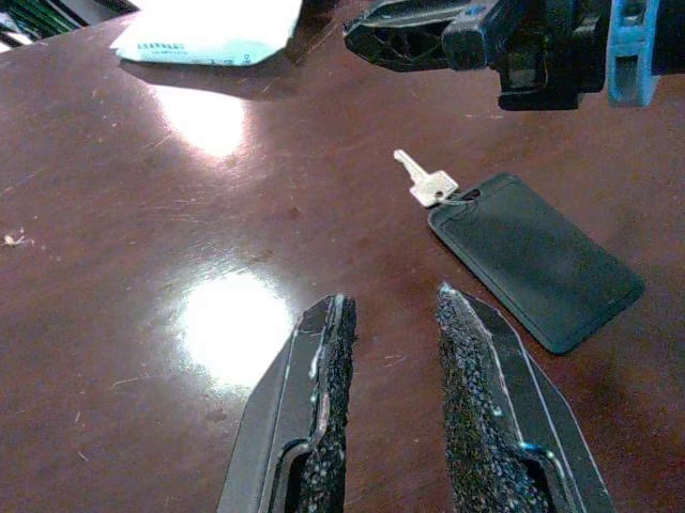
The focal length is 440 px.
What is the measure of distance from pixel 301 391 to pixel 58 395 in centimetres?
20.6

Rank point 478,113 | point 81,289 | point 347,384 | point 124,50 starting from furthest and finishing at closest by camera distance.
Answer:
1. point 124,50
2. point 478,113
3. point 81,289
4. point 347,384

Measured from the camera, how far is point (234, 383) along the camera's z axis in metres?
0.215

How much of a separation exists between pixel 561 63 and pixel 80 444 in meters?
0.262

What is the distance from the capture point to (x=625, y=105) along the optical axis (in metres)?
0.140

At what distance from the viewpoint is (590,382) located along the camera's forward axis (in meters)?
0.194

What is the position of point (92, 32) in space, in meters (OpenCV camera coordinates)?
(-0.251, -0.220, 0.427)

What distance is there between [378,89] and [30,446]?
30.4cm

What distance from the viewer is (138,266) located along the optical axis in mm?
262

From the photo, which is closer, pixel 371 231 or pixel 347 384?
pixel 347 384

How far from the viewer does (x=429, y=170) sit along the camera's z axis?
277 millimetres

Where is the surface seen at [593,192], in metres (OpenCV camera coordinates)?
(0.144, -0.035, 0.250)

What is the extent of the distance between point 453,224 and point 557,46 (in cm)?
11.7

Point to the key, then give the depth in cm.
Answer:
(426, 181), 27.2 cm

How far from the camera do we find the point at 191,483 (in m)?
0.190

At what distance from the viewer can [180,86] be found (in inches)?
14.24

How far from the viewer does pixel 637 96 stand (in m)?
0.138

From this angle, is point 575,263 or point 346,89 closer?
point 575,263

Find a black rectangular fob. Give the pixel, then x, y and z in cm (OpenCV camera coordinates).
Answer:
(534, 259), at (10.1, 0.3, 23.1)
